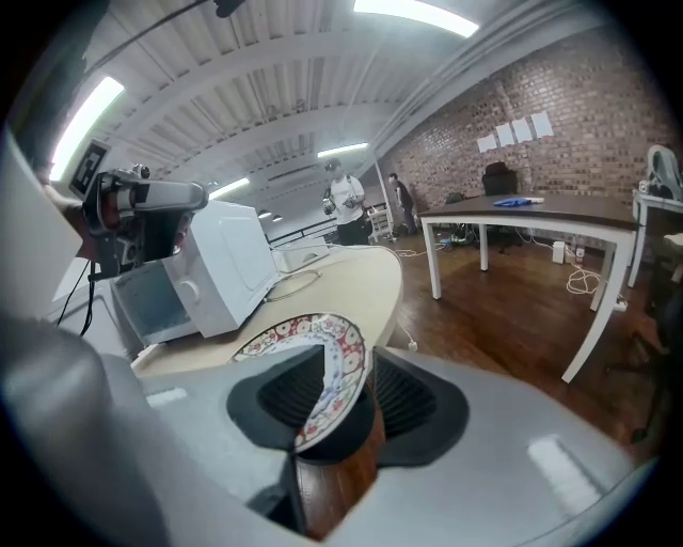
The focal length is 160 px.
Prompt: Give me the range from the camera to the plate near (x=334, y=370). Use a full sentence.
Response: The estimated depth of the plate near (x=334, y=370) from the camera is 0.4 ft.

Prompt: What's the range from the camera to point (x=424, y=267)? Use a full sentence.
Response: Judging by eye, point (x=424, y=267) is 6.5 ft from the camera.

Prompt: Estimate the depth separation of point (x=388, y=167) relative to point (x=415, y=299). Use a full sentence.
Response: The extra depth of point (x=388, y=167) over point (x=415, y=299) is 8.7 ft.

Prompt: is point (x=449, y=182) further away than 3.8 ft from cam
Yes or no?
Response: Yes

Prompt: distance from the plate near (x=334, y=370) to point (x=449, y=182)? Use a full sentence.
Response: Going straight from the plate near (x=334, y=370) to point (x=449, y=182) covers 11.7 ft.

Prompt: When you look at this picture and think about how far things are from the camera, which would you say is nearer, point (x=427, y=142) or point (x=322, y=302)? Use a full sentence.
Response: Of point (x=427, y=142) and point (x=322, y=302), the camera is closer to point (x=322, y=302).

Prompt: What's the depth to point (x=361, y=293)? Use a full sentence.
Response: In this image, the depth of point (x=361, y=293) is roughly 0.9 ft.

Prompt: Between point (x=322, y=302) and point (x=388, y=167), what's the distance? Use a full sentence.
Response: The distance separating point (x=322, y=302) and point (x=388, y=167) is roughly 16.5 ft.

